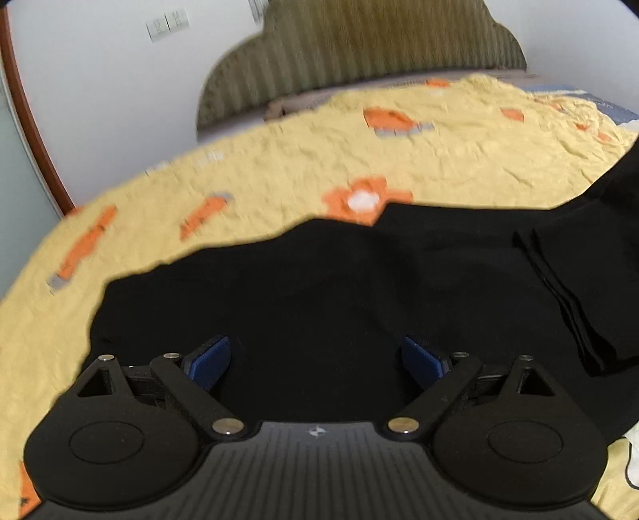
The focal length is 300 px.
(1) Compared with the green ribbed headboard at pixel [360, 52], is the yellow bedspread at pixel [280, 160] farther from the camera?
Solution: no
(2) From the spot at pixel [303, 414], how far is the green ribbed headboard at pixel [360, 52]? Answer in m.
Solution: approx 1.460 m
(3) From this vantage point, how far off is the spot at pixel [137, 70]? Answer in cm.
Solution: The camera is 89.7 cm from the spot at pixel [137, 70].
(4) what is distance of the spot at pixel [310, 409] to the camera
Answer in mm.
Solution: Close to 131 mm.
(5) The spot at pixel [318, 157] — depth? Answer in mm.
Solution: Estimated at 407 mm.
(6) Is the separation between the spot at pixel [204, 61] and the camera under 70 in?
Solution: yes
